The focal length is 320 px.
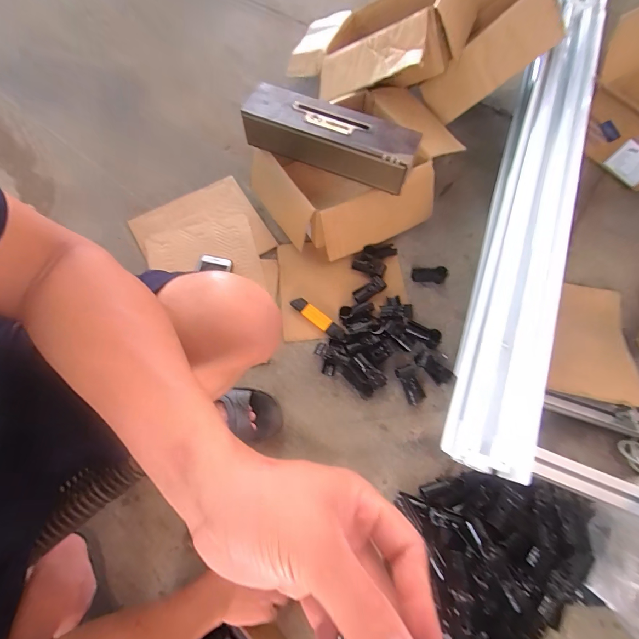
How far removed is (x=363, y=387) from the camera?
68.4 centimetres

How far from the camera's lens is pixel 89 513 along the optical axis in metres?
0.44

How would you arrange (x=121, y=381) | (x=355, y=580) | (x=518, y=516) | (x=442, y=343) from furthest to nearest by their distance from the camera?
(x=442, y=343), (x=518, y=516), (x=121, y=381), (x=355, y=580)

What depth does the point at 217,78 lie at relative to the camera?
1.17 metres

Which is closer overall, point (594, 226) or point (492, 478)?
point (492, 478)

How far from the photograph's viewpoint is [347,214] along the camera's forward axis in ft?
2.33

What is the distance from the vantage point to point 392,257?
0.79 meters

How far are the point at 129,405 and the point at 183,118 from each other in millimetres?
1181

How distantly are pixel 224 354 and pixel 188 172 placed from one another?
98.5 cm

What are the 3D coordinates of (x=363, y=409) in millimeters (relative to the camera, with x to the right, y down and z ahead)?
(93, 189, 683)

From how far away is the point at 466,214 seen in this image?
2.912 ft

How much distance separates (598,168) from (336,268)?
0.94m

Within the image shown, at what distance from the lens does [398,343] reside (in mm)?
720

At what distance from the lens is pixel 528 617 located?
542 millimetres

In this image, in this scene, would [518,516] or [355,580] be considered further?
[518,516]

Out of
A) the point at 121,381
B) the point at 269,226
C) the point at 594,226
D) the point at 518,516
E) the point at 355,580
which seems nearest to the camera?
the point at 355,580

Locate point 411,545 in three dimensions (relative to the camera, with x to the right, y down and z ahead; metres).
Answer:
(0.053, 0.129, 0.184)

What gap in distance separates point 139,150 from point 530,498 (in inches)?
56.45

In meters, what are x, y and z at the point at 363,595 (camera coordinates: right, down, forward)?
(0.021, 0.129, 0.152)

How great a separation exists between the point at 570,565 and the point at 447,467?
24.1 cm

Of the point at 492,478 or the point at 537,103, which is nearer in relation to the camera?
the point at 492,478

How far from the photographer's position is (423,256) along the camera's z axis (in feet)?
2.68

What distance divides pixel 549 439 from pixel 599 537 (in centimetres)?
16.7
